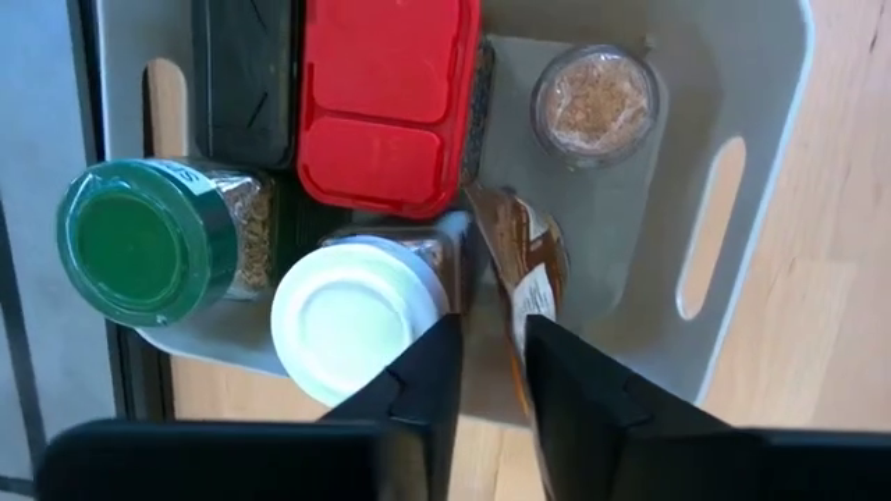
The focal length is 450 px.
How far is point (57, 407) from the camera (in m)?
0.276
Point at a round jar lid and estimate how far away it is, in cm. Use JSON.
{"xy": [146, 237], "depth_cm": 11.2}
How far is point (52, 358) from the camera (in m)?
0.268
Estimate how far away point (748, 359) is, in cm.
20.7
